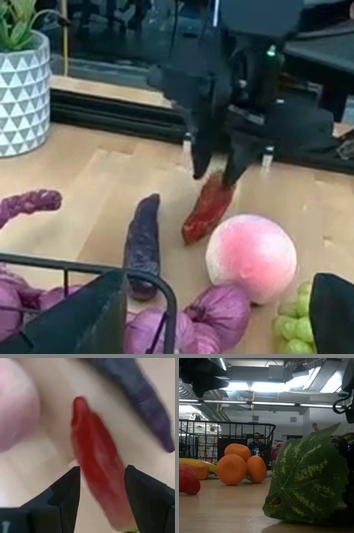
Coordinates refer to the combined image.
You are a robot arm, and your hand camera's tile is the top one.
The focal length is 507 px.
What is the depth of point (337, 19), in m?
1.153
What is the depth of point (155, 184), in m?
0.616
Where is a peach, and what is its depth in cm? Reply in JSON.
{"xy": [250, 254], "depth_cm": 41.2}
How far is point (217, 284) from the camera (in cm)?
42.7
